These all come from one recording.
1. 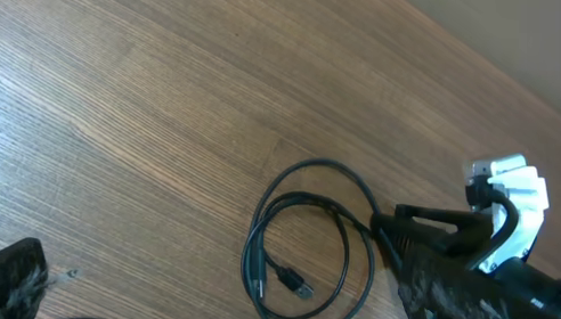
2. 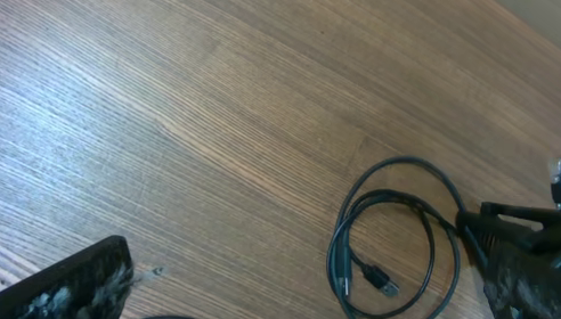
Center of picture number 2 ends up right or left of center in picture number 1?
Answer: left
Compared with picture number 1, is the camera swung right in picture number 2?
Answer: no
